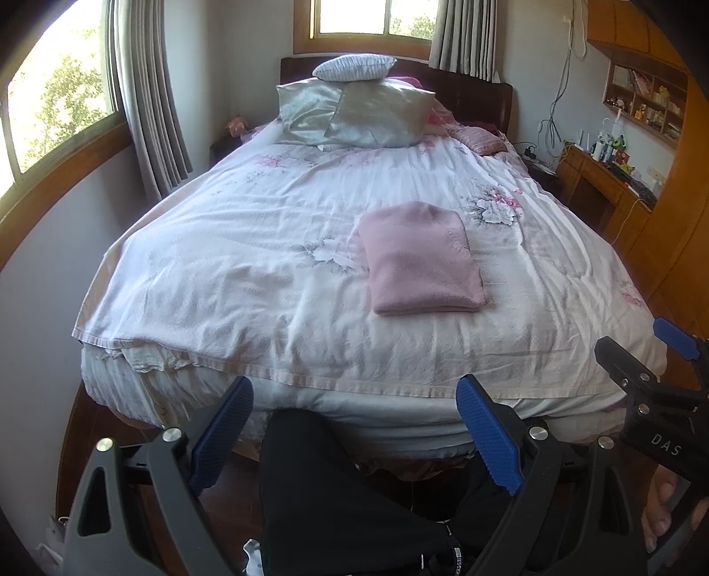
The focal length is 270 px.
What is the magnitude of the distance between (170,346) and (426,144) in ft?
4.16

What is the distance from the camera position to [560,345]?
443 mm

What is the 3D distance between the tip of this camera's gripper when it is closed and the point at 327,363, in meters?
0.32

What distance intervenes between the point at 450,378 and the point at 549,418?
0.29 metres

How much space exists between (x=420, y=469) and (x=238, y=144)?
216.9 cm

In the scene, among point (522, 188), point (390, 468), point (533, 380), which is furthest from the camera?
point (522, 188)

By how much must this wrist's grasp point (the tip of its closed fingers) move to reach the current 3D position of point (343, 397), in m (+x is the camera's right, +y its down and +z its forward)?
(-0.018, 0.126, 0.303)

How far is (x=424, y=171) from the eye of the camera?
86.6 cm

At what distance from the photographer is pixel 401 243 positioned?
50.6 cm

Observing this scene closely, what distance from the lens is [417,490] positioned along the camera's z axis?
0.72 metres

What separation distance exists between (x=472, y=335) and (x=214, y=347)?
45.0 centimetres

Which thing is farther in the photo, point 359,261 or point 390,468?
point 390,468

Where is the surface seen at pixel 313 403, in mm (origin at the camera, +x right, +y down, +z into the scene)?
(-70, 176, 438)

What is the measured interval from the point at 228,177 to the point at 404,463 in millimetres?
1051

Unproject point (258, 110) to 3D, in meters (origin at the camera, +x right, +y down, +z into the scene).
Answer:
(-0.786, -1.564, 1.733)

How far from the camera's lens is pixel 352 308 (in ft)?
1.56

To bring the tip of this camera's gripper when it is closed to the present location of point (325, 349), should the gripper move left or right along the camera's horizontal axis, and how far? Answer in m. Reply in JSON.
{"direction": "left", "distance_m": 0.048}

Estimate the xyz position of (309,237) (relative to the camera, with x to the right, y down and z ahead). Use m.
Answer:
(-0.102, -0.142, 0.598)

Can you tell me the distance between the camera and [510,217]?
0.70 meters

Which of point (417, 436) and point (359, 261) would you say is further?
point (359, 261)

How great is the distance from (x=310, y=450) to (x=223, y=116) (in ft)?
8.06

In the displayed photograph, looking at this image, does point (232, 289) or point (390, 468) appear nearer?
point (232, 289)

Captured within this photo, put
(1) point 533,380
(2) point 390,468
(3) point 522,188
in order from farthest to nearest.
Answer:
(3) point 522,188 → (2) point 390,468 → (1) point 533,380

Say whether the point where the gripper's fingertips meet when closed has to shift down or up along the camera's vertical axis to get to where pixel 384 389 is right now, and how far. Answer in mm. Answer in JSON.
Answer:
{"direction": "down", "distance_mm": 114}

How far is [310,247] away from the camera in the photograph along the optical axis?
58.0cm

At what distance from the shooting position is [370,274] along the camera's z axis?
0.50 m

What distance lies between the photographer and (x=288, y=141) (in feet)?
3.52
